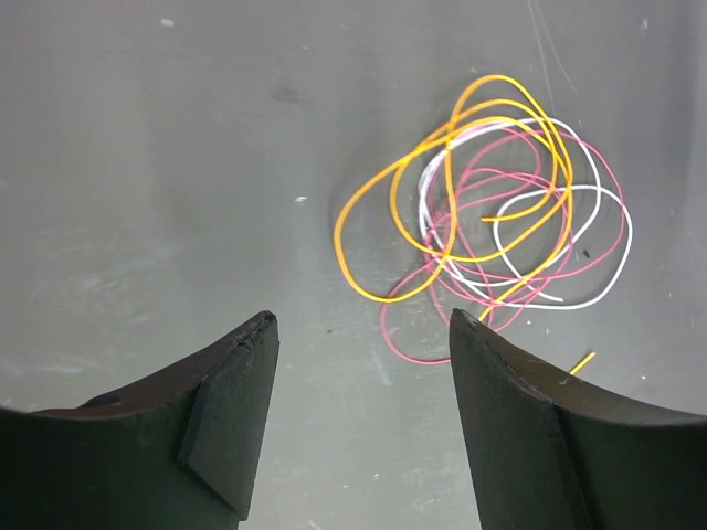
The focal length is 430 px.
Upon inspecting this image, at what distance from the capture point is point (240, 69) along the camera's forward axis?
220mm

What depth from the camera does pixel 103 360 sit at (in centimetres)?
23.1

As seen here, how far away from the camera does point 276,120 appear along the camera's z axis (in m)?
0.229

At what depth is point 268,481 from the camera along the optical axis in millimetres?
265

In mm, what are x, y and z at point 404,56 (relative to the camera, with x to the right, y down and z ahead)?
(25, -115, 237)

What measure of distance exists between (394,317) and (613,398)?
7.51 inches

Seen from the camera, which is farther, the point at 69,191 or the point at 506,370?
the point at 69,191

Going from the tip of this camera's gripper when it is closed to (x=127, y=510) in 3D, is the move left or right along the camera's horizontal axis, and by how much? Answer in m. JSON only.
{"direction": "left", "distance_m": 0.035}

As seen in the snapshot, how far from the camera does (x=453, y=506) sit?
0.986 ft

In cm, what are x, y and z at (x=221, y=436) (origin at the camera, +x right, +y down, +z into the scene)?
(-3.0, 3.7, 9.3)

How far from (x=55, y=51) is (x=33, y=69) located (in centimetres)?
1.3

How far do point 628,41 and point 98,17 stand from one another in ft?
0.978

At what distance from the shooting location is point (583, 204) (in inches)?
10.99

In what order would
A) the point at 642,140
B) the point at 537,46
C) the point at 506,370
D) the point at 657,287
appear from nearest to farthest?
the point at 506,370 → the point at 537,46 → the point at 642,140 → the point at 657,287

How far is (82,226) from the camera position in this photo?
0.712 feet

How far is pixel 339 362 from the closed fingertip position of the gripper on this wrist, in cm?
12.0

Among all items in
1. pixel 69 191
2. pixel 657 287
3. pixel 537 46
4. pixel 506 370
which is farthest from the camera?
pixel 657 287

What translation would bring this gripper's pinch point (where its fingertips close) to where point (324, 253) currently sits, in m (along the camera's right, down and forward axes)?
(-0.021, -0.026, 0.098)

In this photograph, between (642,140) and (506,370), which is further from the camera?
(642,140)

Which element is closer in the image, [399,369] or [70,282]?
[70,282]

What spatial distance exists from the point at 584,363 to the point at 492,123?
0.181 metres

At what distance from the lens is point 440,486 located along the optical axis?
295mm

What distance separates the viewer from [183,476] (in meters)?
0.074

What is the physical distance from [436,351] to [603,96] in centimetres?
19.2

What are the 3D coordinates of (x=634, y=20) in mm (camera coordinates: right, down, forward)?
(170, -152, 263)

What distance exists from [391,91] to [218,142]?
3.88 inches

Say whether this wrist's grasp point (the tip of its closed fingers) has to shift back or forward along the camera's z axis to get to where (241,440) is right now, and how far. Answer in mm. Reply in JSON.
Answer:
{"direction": "back", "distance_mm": 43}
